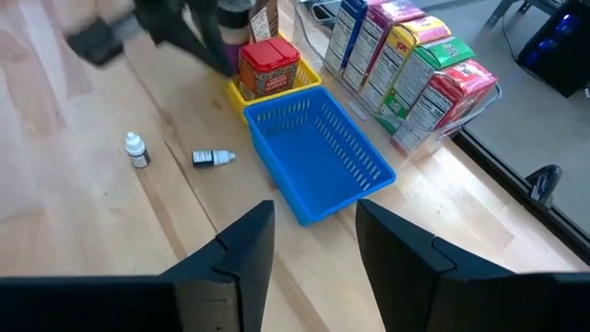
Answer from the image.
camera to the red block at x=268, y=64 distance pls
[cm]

About 34.6 centimeters from the camera.

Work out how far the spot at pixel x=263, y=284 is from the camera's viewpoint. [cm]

I'd estimate 8.4 centimeters.

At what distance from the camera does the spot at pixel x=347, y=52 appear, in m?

I'd estimate 0.433 meters.

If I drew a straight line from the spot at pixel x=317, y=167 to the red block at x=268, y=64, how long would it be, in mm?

136 millimeters

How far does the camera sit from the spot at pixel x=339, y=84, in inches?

Close to 18.7 inches.

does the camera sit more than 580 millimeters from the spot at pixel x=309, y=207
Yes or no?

No.

